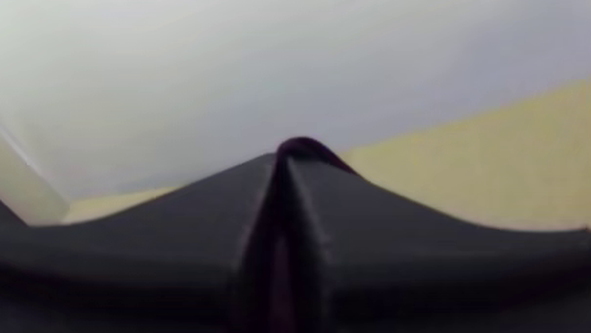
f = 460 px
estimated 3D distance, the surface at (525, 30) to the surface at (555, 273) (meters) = 0.520
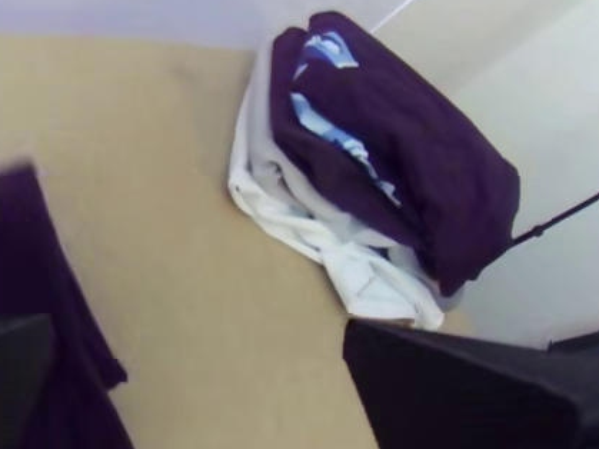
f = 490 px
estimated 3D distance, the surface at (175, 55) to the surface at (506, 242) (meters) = 0.396
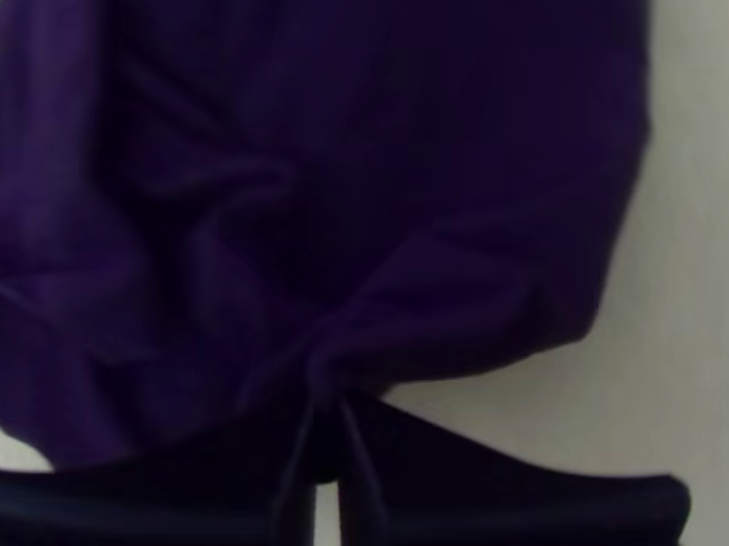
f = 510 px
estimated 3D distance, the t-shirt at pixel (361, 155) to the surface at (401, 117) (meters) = 0.017
